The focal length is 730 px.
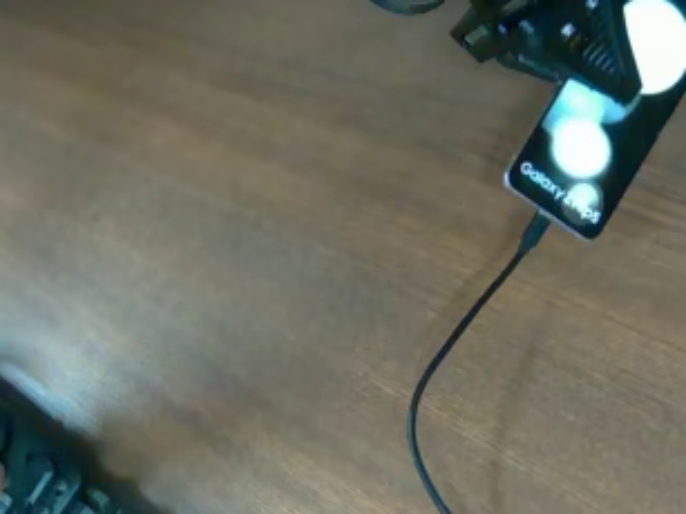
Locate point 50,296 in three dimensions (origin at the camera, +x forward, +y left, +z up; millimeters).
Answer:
(587, 242, -32)

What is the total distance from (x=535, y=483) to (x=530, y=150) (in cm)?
19.4

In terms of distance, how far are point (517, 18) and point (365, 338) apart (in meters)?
0.212

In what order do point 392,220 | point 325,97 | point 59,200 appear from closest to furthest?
point 392,220 < point 325,97 < point 59,200

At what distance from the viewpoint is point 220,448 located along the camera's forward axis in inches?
18.69

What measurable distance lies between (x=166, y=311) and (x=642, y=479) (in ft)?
1.120

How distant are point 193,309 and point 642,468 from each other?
0.318 m

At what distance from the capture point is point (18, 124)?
70.7cm

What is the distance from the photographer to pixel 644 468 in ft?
1.285

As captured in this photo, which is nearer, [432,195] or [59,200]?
[432,195]

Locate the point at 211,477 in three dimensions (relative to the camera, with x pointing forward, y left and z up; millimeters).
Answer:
(467, 87, -145)

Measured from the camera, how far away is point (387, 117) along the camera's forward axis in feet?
1.849

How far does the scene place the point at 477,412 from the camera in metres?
0.434

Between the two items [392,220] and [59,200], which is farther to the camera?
[59,200]

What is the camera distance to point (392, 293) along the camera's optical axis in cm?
49.0

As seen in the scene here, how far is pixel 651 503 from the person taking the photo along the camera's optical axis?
38.2 cm

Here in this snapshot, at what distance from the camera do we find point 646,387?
1.349 ft

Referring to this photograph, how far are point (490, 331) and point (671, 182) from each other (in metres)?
0.147

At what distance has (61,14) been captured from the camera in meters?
0.769

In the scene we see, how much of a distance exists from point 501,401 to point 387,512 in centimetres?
9.5

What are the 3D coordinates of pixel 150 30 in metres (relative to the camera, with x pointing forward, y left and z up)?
(0.708, 0.186, 0.218)

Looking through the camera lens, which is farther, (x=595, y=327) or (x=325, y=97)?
(x=325, y=97)

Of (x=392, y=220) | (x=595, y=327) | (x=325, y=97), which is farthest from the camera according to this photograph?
(x=325, y=97)
